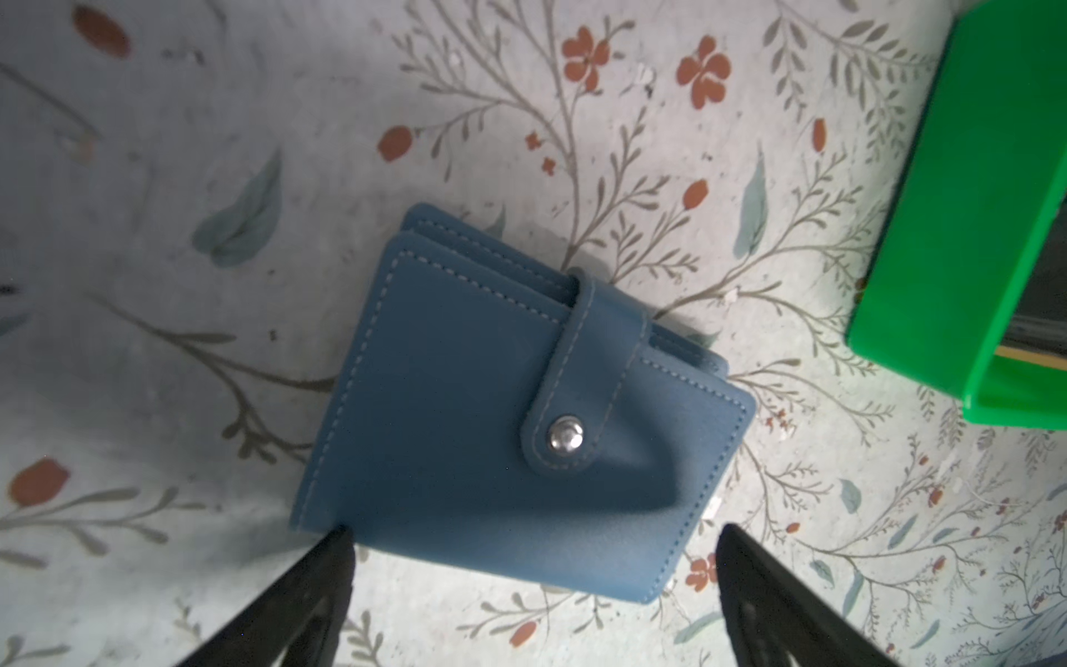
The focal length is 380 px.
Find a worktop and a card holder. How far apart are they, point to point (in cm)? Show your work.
Worktop: pixel (173, 231), depth ≈ 7.6 cm
Card holder: pixel (462, 404), depth ≈ 8.7 cm
Gap in the image plane ≈ 6.6 cm
Depth gap = 8.7 − 7.6 = 1.1 cm
Straight-line distance = √(gap in the image plane² + depth gap²) = √(6.6² + 1.1²) = 6.7 cm
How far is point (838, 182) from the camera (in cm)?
12.6
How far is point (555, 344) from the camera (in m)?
0.088
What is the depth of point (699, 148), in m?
0.108
